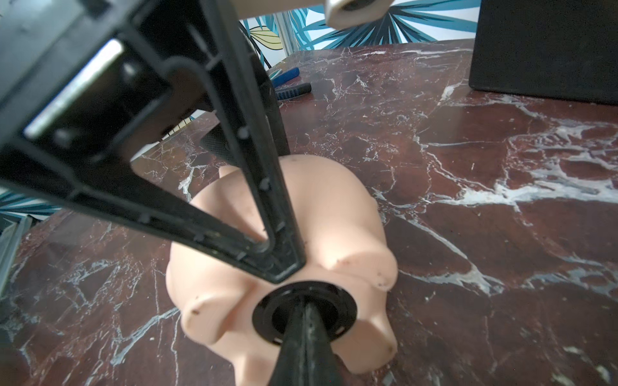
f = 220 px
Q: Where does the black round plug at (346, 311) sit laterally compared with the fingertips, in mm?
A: 17 millimeters to the right.
